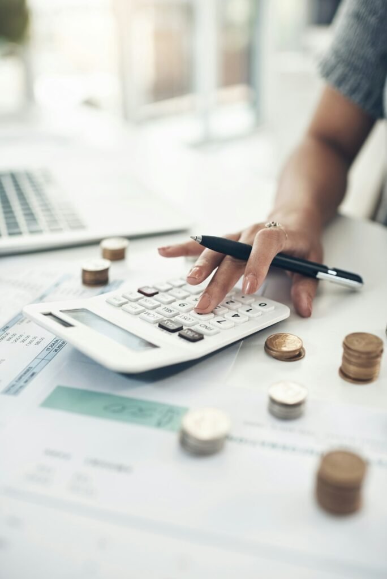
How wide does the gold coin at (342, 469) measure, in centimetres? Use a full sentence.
To fit around the gold coin at (342, 469), the fingers should spread 2 centimetres.
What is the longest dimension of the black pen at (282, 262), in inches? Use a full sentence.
The physical length of the black pen at (282, 262) comes to roughly 5 inches.
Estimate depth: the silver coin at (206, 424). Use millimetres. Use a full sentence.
The estimated depth of the silver coin at (206, 424) from the camera is 455 millimetres.
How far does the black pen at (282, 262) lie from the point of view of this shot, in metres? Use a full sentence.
From the lens, the black pen at (282, 262) is about 0.62 metres away.
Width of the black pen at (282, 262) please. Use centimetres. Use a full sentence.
To grasp the black pen at (282, 262), the gripper must open about 1 centimetre.
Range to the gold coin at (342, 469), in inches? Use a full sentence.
The gold coin at (342, 469) sits 16 inches from the camera.
